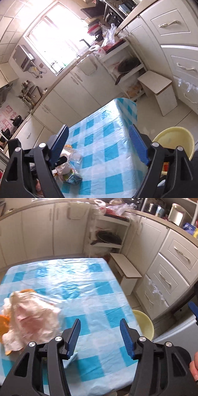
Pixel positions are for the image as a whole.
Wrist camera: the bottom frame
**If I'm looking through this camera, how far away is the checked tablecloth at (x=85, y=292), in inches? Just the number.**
11.3

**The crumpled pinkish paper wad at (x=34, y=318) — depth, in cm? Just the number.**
13.5

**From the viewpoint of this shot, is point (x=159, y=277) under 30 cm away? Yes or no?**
no

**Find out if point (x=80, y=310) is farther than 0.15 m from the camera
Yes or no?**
yes

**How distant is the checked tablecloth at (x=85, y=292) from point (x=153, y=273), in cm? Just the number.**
58.0

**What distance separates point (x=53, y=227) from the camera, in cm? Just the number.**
67.4

